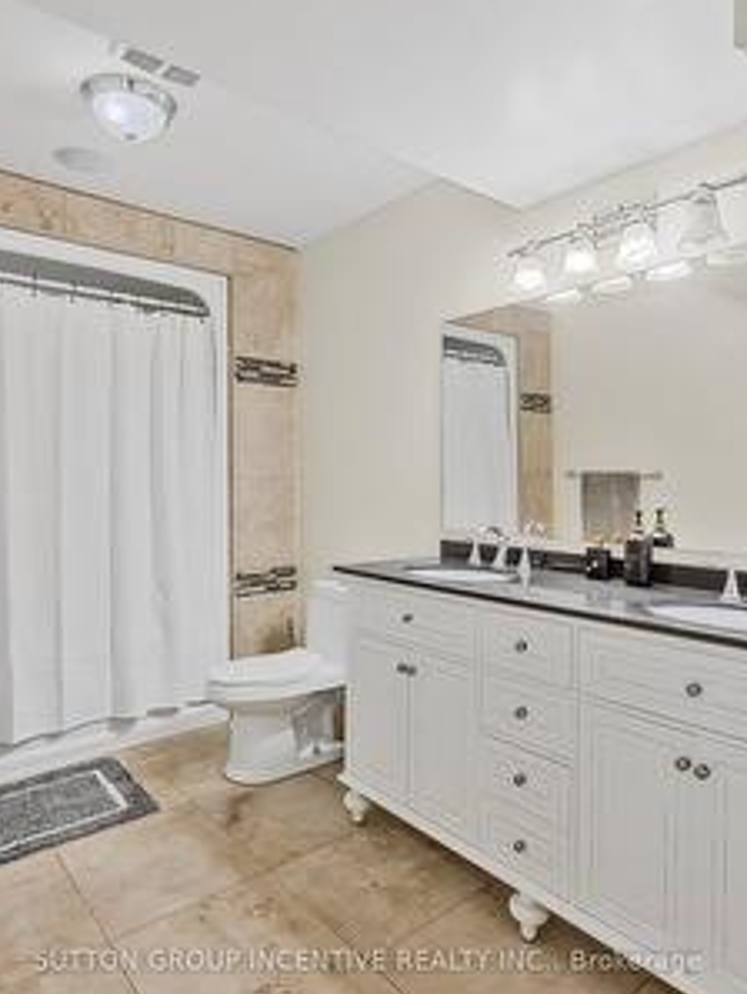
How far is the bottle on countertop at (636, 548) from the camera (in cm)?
206.1
